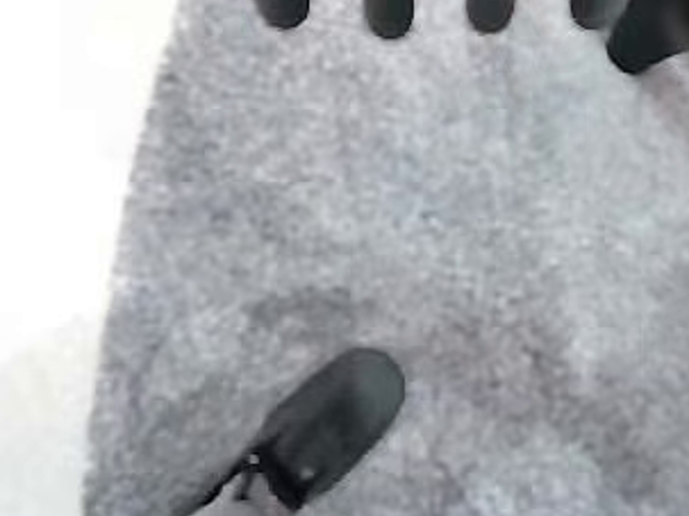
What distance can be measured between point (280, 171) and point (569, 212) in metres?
0.250

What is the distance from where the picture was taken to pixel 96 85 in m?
0.620

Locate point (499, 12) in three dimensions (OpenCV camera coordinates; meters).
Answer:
(0.035, -0.056, 0.152)

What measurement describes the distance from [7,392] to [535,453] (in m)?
0.404

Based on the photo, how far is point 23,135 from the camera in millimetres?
615

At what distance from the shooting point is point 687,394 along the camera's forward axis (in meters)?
0.559

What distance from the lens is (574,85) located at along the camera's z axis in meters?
0.606

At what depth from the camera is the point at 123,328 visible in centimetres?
58.4

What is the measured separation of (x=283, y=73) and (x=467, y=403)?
12.57 inches

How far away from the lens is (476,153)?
595 mm

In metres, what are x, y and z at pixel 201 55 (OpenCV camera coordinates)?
(-0.121, -0.177, 0.619)

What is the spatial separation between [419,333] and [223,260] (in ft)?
0.553

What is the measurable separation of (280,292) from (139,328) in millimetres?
110

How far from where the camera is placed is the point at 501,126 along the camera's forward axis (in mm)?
599

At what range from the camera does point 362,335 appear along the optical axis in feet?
1.882

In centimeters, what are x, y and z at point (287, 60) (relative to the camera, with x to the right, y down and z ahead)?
(-4.7, -17.5, 61.6)

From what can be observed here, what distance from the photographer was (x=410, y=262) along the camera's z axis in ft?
1.908

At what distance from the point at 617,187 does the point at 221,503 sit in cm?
40.3
